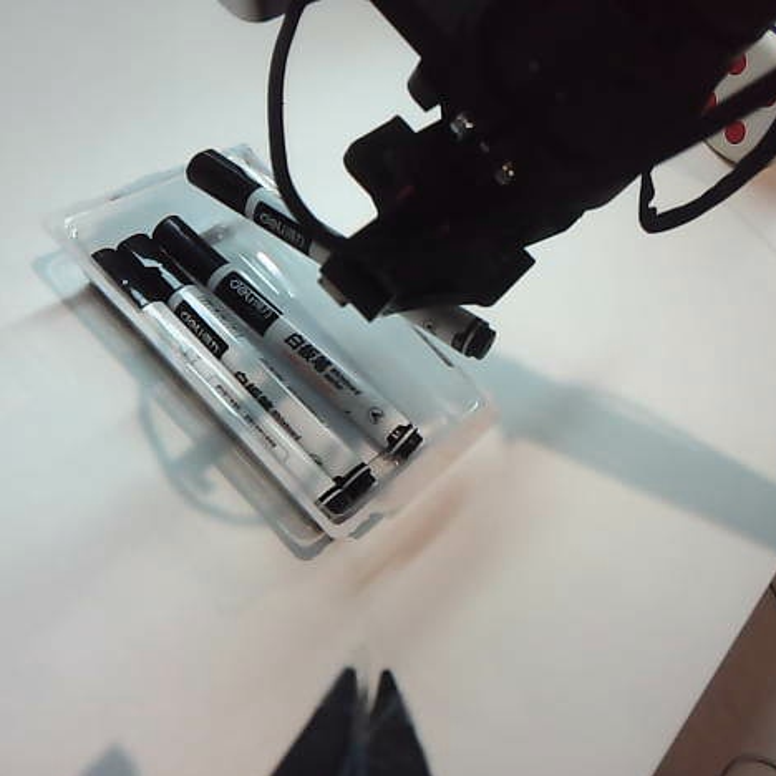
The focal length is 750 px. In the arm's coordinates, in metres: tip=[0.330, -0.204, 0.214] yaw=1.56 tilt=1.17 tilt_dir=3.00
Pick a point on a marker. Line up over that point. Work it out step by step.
Marker: pixel (277, 332)
Spot straight below the gripper: below the image
Gap right in the image: about -0.014 m
Gap up in the image: about 0.186 m
Image right, in the arm's axes = (cos(yaw), sin(yaw)) = (cos(1.56), sin(1.56)) = (0.011, 1.000)
Image up, in the arm's axes = (-sin(yaw), cos(yaw)) = (-1.000, 0.011)
Move = gap right * image right + gap up * image up = -0.014 * (0.011, 1.000) + 0.186 * (-1.000, 0.011) = (-0.186, -0.012) m
Goal = tip + move = (0.330, -0.204) + (-0.186, -0.012) = (0.144, -0.216) m
Distance to move = sqrt((-0.186)^2 + (-0.012)^2) = 0.186 m
Lined up before moving (within 0.02 m)? 0.186 >= 0.02, so no
